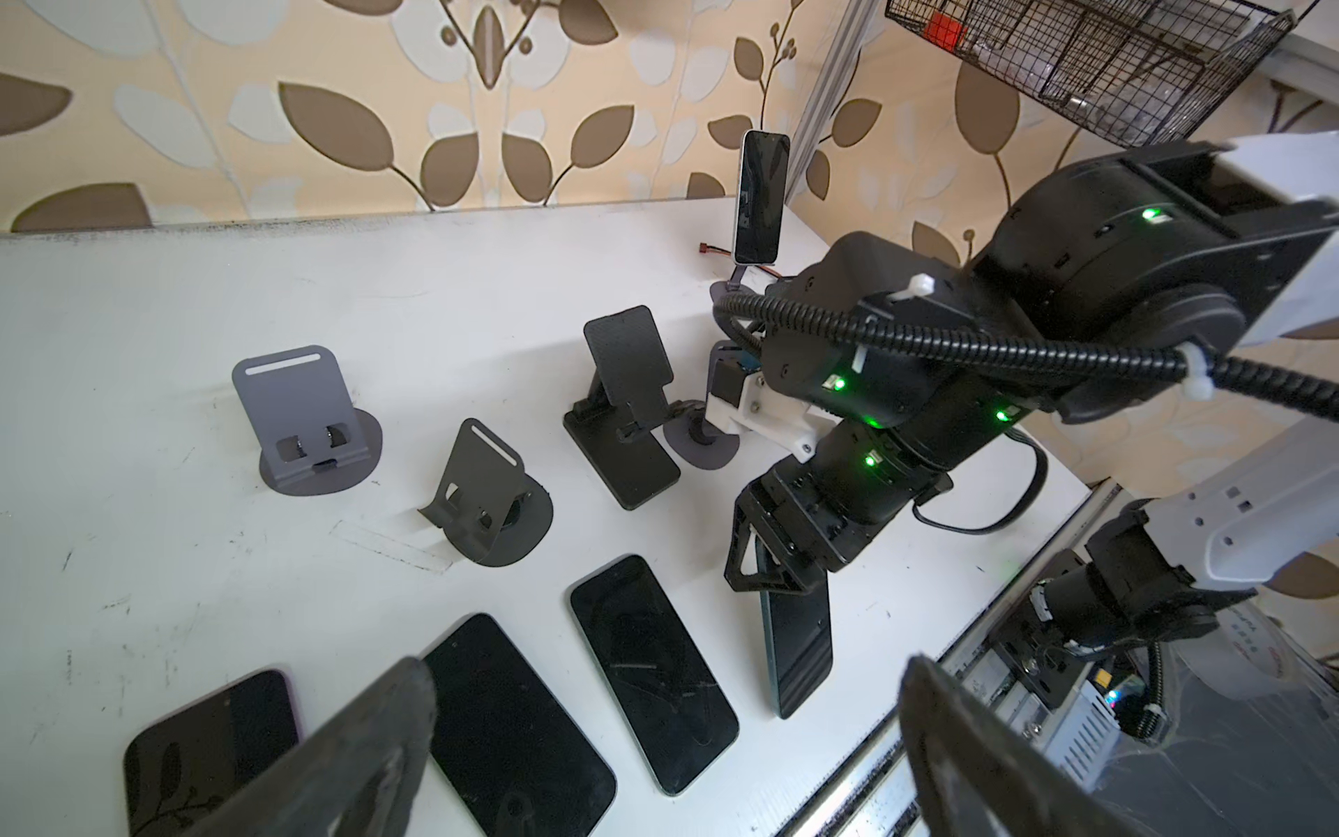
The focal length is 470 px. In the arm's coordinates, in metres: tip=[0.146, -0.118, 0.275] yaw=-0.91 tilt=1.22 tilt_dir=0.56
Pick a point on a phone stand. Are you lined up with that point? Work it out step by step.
Phone stand: at (318, 437)
Spot straight below the gripper: (544, 812)
Offset right in the image: about -0.198 m
Offset up in the image: about 0.195 m
Image right, in the arm's axes = (cos(yaw), sin(yaw)) = (cos(-0.91), sin(-0.91)) = (0.614, -0.790)
Image up, in the arm's axes = (-sin(yaw), cos(yaw)) = (0.790, 0.614)
Move = offset right * image right + offset up * image up = -0.198 * (0.614, -0.790) + 0.195 * (0.790, 0.614) = (0.032, 0.276) m
New position = tip + move = (0.146, -0.118) + (0.032, 0.276) = (0.178, 0.158) m
Length of the move = sqrt(0.032^2 + 0.276^2) = 0.278 m
Lined up (within 0.02 m)? 0.278 >= 0.02, so no
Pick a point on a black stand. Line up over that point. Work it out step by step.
Black stand: at (648, 475)
Spot straight below the gripper: (544, 812)
Offset right in the image: about 0.058 m
Offset up in the image: about 0.237 m
Image right, in the arm's axes = (cos(yaw), sin(yaw)) = (cos(-0.91), sin(-0.91)) = (0.614, -0.790)
Image up, in the arm's axes = (-sin(yaw), cos(yaw)) = (0.790, 0.614)
Move = offset right * image right + offset up * image up = 0.058 * (0.614, -0.790) + 0.237 * (0.790, 0.614) = (0.223, 0.100) m
New position = tip + move = (0.146, -0.118) + (0.223, 0.100) = (0.369, -0.018) m
Length of the move = sqrt(0.223^2 + 0.100^2) = 0.244 m
Already lined up (within 0.02 m)? 0.244 >= 0.02, so no
